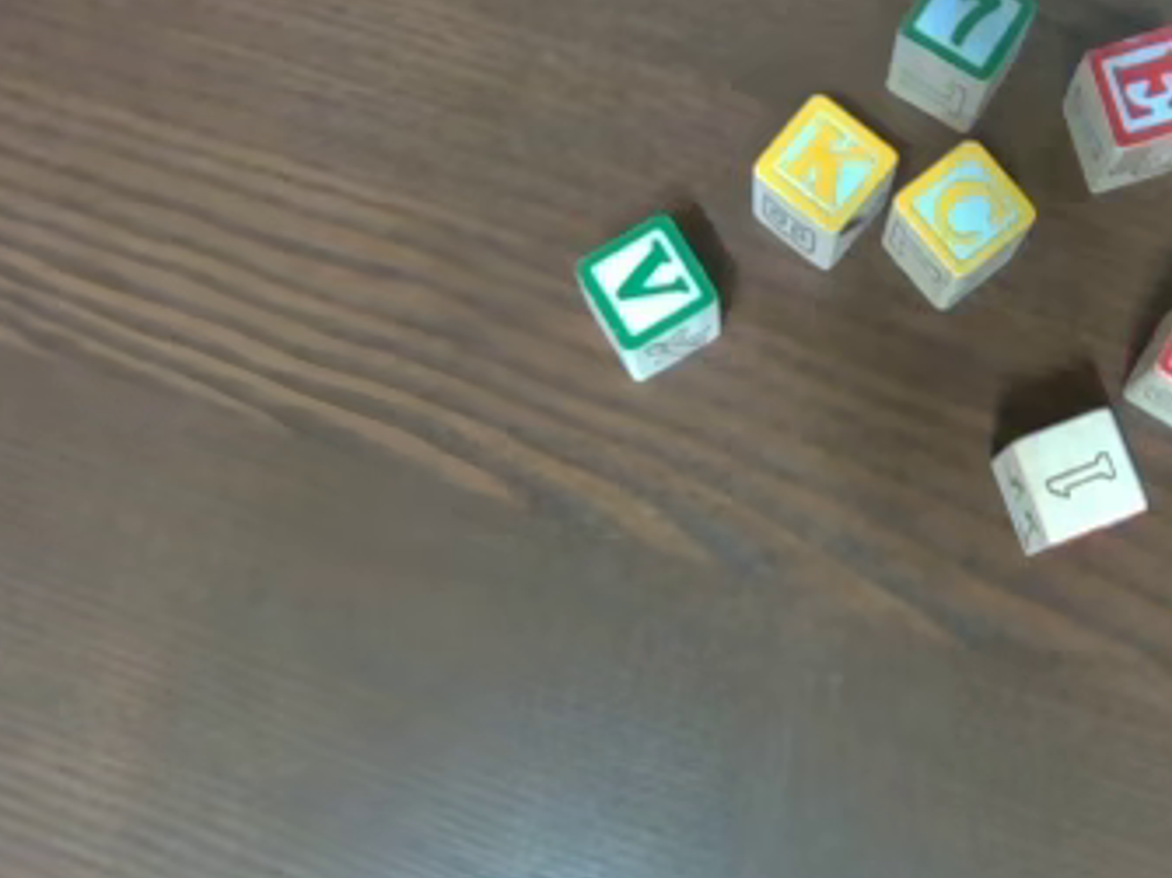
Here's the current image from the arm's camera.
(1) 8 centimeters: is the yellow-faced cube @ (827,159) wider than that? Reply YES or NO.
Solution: NO
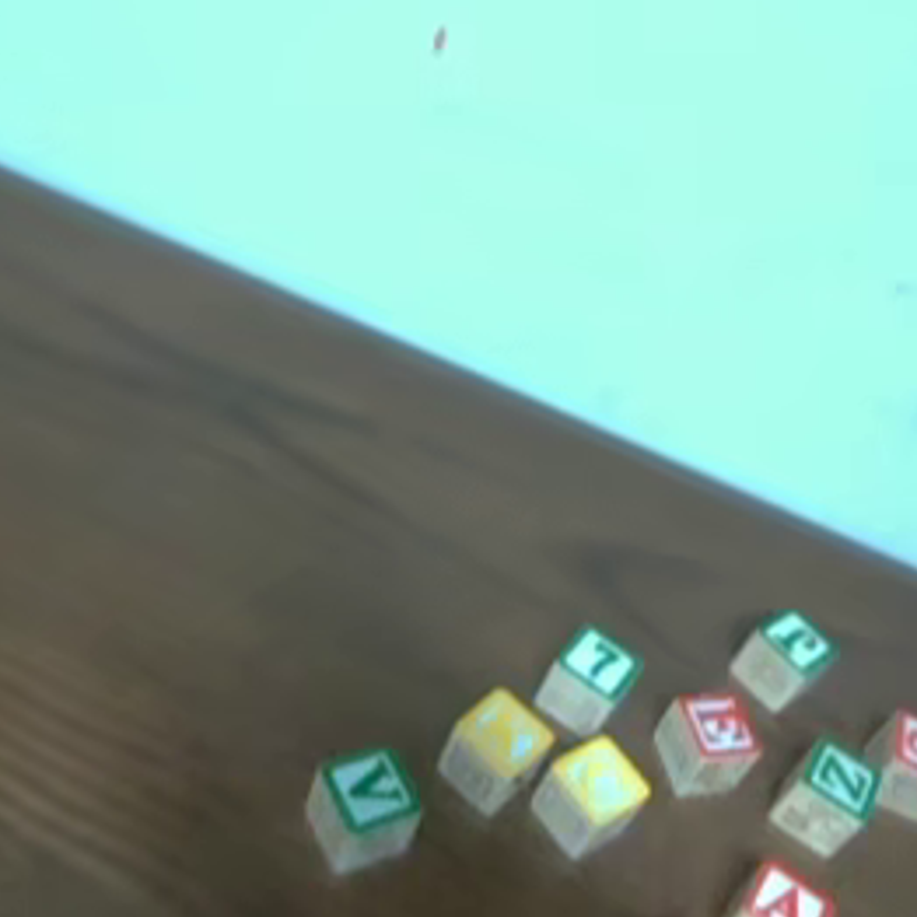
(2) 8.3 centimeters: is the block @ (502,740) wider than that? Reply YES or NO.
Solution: NO
